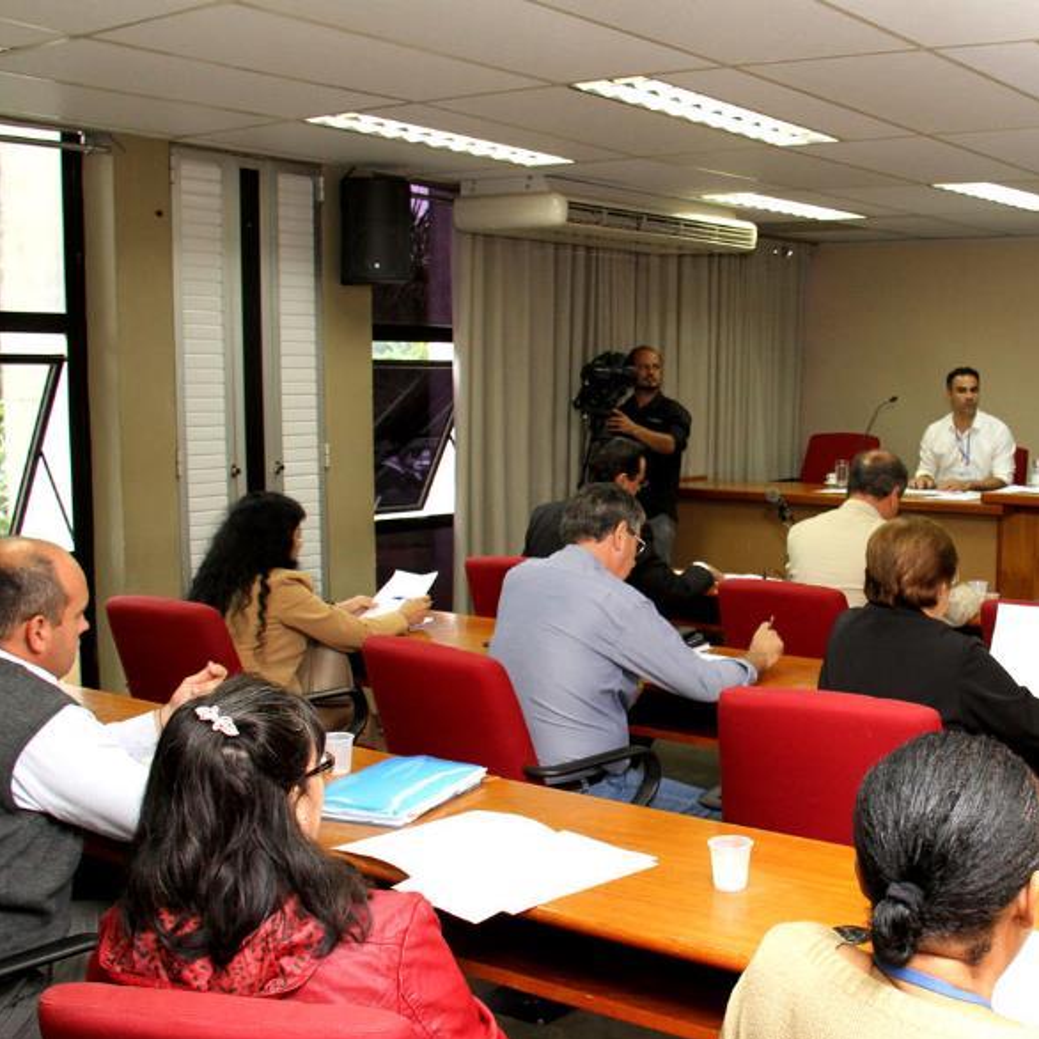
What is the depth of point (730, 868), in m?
2.404
